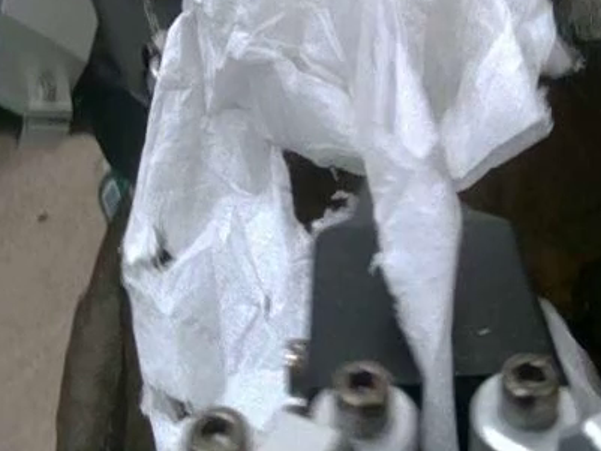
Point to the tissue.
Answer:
[319, 47]

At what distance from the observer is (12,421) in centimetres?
66.4

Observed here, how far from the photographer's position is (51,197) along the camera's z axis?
2.809 ft

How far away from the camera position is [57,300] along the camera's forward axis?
0.753 m

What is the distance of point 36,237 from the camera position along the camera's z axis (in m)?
0.818
